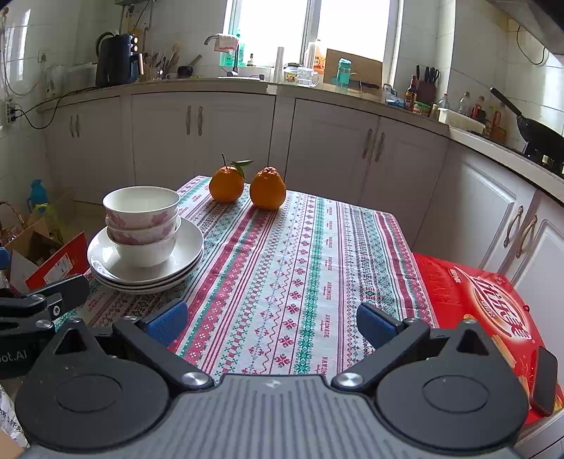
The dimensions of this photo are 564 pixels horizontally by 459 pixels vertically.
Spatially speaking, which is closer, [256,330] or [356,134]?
[256,330]

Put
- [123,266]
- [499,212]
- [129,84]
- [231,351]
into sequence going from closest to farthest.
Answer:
1. [231,351]
2. [123,266]
3. [499,212]
4. [129,84]

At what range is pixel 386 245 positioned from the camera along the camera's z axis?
20.57 inches

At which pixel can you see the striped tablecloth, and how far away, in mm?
(300, 265), 435 mm

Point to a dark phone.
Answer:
(545, 381)

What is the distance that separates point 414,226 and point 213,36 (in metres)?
1.495

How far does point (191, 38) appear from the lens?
4.020ft

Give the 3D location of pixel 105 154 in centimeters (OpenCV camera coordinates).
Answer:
(-96.3, -50.8, 122.1)

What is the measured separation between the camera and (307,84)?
3.520 ft

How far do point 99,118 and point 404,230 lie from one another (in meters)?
1.778

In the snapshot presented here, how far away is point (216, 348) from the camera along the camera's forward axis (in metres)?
0.280

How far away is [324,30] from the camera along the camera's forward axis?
122.4 centimetres

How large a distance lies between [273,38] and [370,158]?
1.024m

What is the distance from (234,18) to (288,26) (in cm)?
35.5

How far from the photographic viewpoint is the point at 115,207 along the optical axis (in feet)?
1.028

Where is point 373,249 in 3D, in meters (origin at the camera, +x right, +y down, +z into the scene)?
(0.201, 0.013, 0.503)

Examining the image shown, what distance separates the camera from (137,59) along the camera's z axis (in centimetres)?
99.6

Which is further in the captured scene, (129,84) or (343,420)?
(129,84)

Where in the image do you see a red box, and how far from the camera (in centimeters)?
[486, 304], 40.3 centimeters

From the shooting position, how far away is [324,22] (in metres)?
1.191
